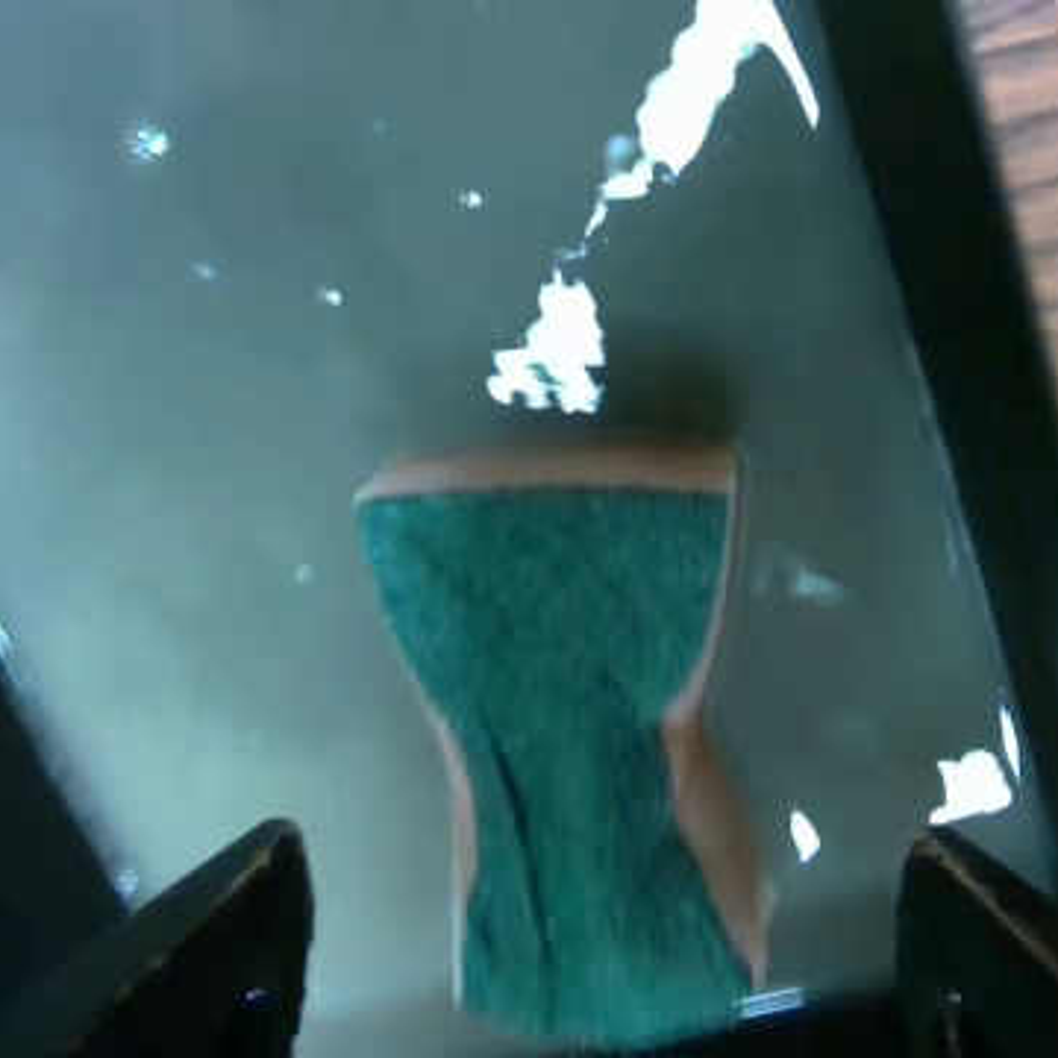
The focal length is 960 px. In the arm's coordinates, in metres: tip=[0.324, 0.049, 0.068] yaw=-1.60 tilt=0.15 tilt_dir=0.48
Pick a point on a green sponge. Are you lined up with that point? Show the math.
Green sponge: at (545, 556)
Where the gripper would land: (623, 684)
Gap right in the image ≈ -0.011 m
Gap up in the image ≈ 0.019 m
Image right, in the arm's axes = (cos(yaw), sin(yaw)) = (cos(-1.60), sin(-1.60)) = (-0.029, -1.000)
Image up, in the arm's axes = (-sin(yaw), cos(yaw)) = (1.000, -0.029)
Move = gap right × image right + gap up × image up = -0.011 × (-0.029, -1.000) + 0.019 × (1.000, -0.029) = (0.019, 0.010) m
New position = tip + move = (0.324, 0.049) + (0.019, 0.010) = (0.343, 0.059) m
Distance to move = √(0.019² + 0.010²) = 0.021 m
Lined up (within 0.02 m)? 0.021 ≥ 0.02, so no
